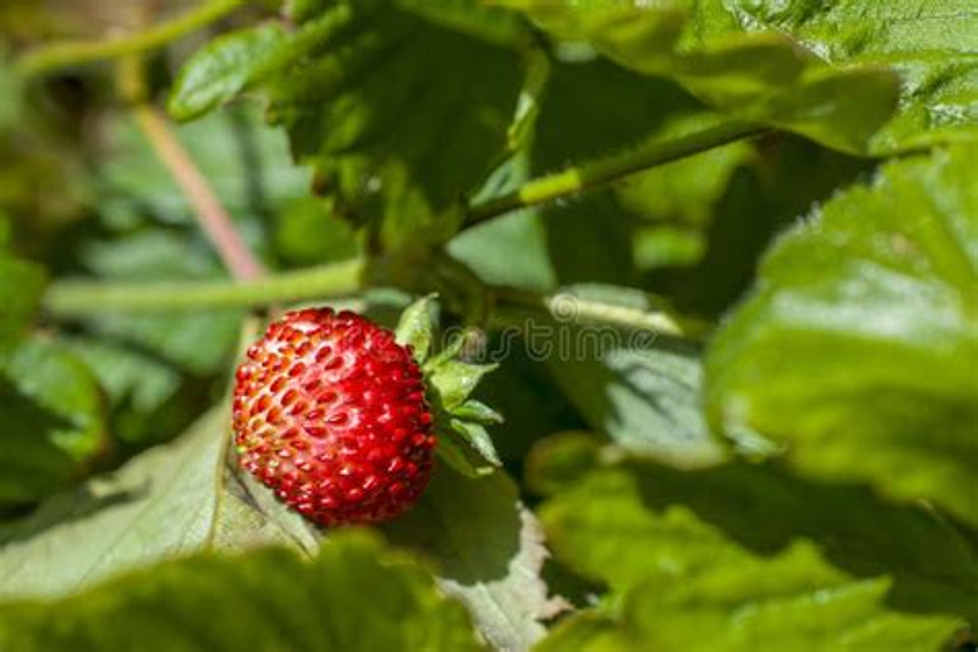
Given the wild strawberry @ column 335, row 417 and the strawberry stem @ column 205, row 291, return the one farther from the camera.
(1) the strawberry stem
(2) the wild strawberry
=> (1) the strawberry stem
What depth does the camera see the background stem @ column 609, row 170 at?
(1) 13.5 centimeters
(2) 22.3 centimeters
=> (1) 13.5 centimeters
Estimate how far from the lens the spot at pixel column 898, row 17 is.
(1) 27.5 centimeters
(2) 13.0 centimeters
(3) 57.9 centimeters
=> (2) 13.0 centimeters
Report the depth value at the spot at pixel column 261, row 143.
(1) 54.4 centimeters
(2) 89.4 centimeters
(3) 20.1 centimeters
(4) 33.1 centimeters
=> (3) 20.1 centimeters
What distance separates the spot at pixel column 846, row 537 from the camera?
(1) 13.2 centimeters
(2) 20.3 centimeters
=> (1) 13.2 centimeters
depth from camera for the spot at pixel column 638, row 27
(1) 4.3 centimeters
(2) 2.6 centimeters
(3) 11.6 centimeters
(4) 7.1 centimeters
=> (3) 11.6 centimeters
